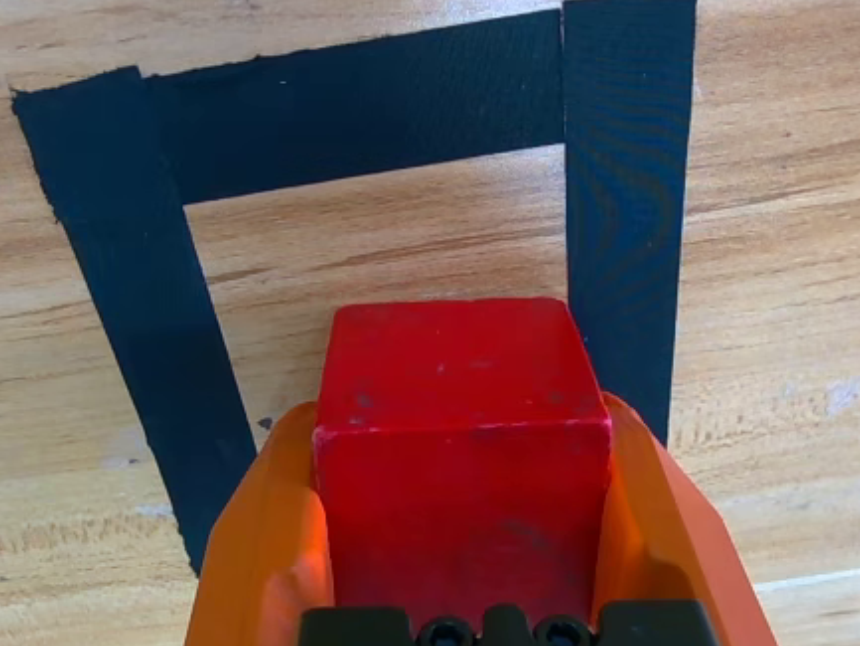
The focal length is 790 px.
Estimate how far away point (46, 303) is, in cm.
13.4
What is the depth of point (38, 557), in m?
0.17
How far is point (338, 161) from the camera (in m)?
0.12
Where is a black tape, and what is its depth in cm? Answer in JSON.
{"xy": [628, 42], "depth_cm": 11.7}
